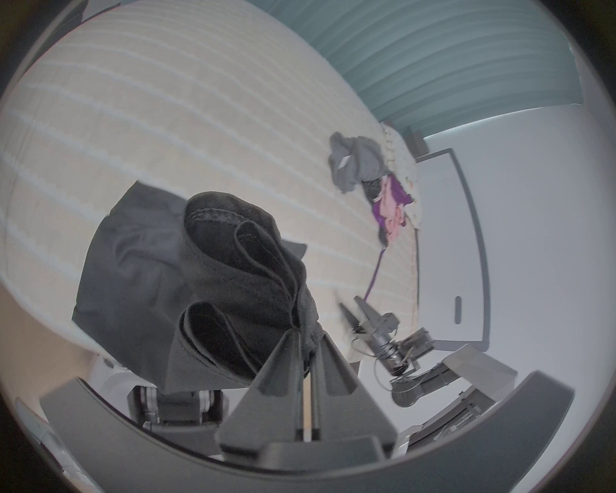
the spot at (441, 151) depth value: 106.5 cm.
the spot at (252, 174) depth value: 28.2 cm.
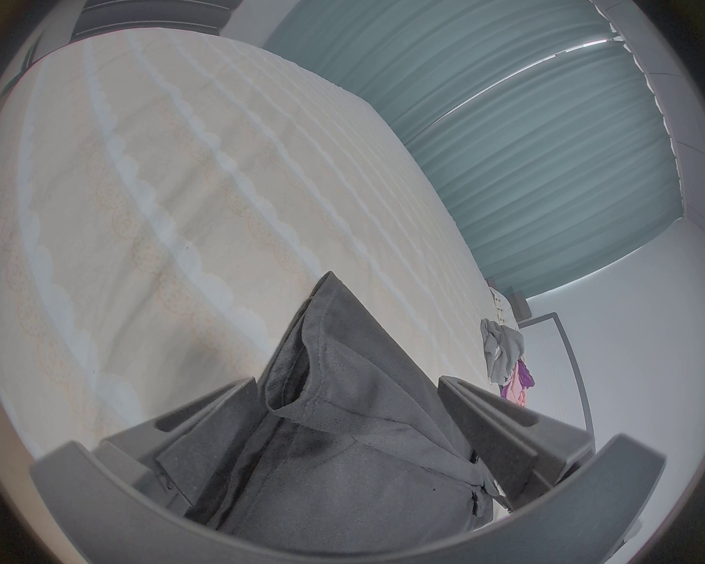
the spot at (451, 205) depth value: 139.6 cm.
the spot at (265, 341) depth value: 11.3 cm.
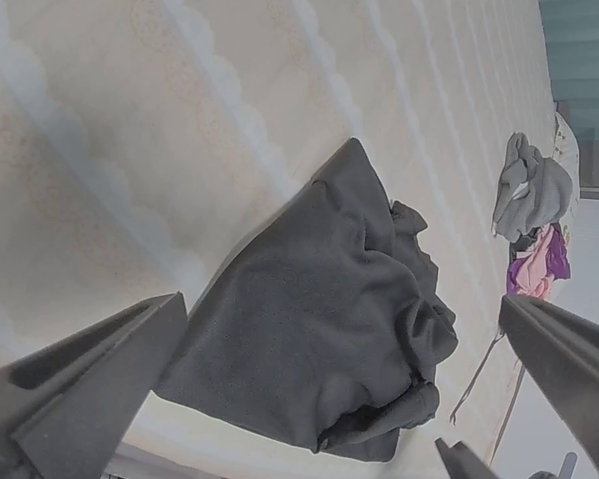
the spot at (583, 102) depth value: 129.0 cm.
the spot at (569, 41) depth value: 109.2 cm.
